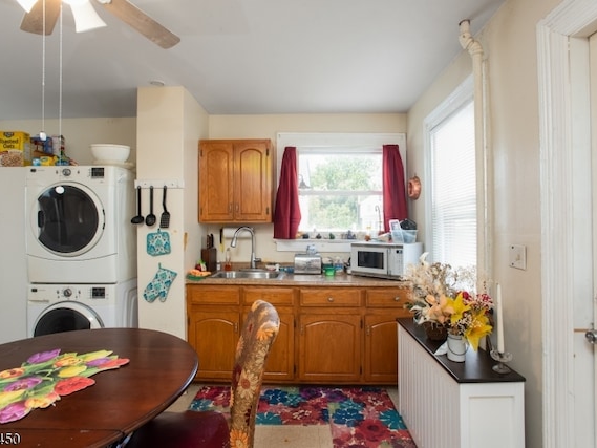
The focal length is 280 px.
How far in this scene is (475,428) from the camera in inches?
46.1

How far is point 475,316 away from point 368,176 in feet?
6.47

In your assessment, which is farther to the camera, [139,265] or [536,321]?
[139,265]

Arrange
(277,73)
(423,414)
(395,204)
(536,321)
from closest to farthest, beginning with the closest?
(536,321) < (423,414) < (277,73) < (395,204)

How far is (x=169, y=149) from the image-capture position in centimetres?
236

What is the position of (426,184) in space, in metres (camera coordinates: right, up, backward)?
(1.14, 0.36, -2.51)

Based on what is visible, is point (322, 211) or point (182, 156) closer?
point (182, 156)

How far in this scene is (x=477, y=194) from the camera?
159 centimetres

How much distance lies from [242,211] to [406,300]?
1.65 metres

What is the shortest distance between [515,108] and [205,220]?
2418 millimetres

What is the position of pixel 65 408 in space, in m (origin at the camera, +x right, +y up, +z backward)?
(-0.72, -0.57, -0.87)

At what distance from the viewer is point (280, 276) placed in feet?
8.55

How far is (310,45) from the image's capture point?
1.81 metres

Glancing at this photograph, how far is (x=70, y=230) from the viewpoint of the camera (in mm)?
2235

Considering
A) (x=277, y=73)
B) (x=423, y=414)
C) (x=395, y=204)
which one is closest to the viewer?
(x=423, y=414)

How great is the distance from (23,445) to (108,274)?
1702 mm

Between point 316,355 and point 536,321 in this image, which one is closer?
point 536,321

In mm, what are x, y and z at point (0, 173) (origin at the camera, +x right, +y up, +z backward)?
(-2433, 411, -2297)

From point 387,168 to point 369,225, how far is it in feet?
1.97

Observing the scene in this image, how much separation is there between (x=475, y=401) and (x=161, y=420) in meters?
1.35

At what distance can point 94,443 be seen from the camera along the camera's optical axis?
2.37 ft

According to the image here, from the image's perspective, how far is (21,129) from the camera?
9.96ft

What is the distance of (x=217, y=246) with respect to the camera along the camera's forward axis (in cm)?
299
